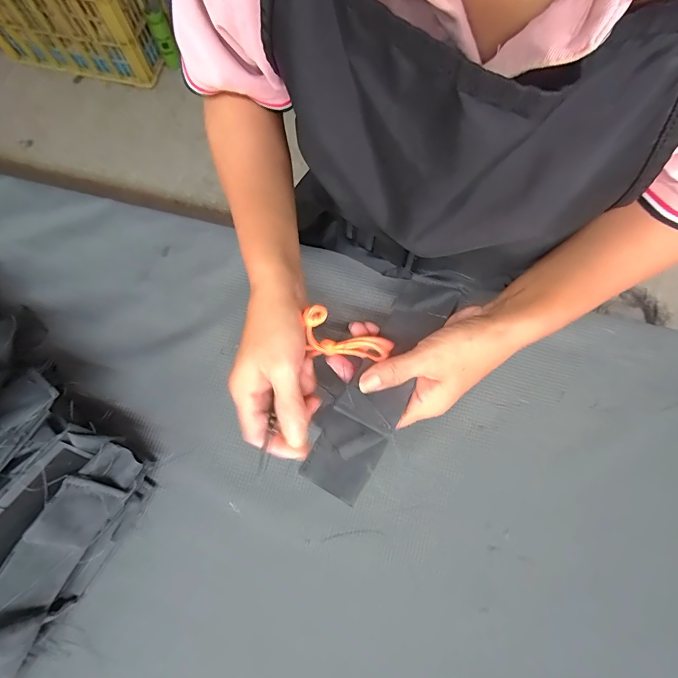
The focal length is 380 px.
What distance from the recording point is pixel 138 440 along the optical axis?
0.33m

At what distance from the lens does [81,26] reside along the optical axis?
124.2 centimetres

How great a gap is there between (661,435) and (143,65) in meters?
1.81

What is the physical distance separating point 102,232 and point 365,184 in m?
0.33

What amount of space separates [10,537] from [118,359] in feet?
0.51

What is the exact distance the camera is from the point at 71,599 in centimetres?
30.7

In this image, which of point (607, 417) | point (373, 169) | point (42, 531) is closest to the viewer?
point (373, 169)

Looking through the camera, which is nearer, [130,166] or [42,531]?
[42,531]

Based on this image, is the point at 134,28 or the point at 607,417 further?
the point at 134,28

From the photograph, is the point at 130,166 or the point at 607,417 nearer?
the point at 607,417

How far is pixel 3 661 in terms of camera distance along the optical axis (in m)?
0.27

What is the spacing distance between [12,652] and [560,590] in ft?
1.38

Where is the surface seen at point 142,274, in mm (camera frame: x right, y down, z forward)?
(-206, -68, 395)

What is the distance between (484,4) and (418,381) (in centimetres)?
20.2

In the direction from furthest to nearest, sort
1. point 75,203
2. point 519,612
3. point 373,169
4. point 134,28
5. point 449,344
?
point 134,28 > point 75,203 > point 519,612 > point 449,344 > point 373,169

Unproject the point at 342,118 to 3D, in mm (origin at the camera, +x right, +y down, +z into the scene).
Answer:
(2, -125, 213)

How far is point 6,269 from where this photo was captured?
397 mm

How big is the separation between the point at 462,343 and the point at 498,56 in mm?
152

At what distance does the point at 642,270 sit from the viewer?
26.6 centimetres

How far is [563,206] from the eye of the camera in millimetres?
212

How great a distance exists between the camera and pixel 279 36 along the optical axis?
0.662 feet

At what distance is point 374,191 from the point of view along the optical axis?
9.42 inches

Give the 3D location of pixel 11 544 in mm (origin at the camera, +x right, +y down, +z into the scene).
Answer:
(-240, 151, 276)
